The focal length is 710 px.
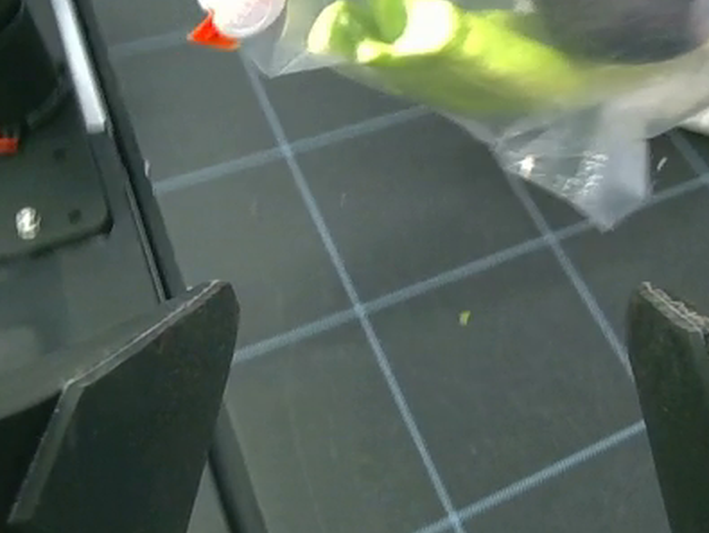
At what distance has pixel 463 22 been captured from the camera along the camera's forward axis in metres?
0.16

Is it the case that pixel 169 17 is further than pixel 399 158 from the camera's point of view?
Yes

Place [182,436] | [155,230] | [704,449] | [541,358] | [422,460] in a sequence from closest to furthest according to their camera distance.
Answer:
[704,449], [182,436], [422,460], [541,358], [155,230]

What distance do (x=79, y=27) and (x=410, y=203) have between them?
9.05 inches

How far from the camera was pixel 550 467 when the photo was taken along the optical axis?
307 mm

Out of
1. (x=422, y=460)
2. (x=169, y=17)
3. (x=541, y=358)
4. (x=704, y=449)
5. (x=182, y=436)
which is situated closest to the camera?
(x=704, y=449)

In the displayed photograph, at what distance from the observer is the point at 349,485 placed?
1.000ft

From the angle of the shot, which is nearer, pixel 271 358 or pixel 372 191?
pixel 271 358

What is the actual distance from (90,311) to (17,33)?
0.13 metres

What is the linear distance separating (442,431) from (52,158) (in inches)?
9.35

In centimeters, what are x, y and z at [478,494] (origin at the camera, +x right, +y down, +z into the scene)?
(5.3, 9.7, 30.2)

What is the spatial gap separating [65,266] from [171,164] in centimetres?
7.4

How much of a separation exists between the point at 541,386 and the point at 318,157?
0.17m

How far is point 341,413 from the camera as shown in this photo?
0.32m

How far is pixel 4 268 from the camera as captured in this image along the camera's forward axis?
0.35 m

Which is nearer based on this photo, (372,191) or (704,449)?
(704,449)

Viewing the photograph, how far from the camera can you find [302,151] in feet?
1.27

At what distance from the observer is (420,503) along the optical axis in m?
0.30

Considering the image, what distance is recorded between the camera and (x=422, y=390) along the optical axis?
0.32 meters

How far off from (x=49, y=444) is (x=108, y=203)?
0.984ft

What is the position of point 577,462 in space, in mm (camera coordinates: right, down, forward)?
(99, 87, 307)

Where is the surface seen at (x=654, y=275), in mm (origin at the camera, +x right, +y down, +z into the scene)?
(156, 5, 351)

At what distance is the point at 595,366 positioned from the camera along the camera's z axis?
328 mm
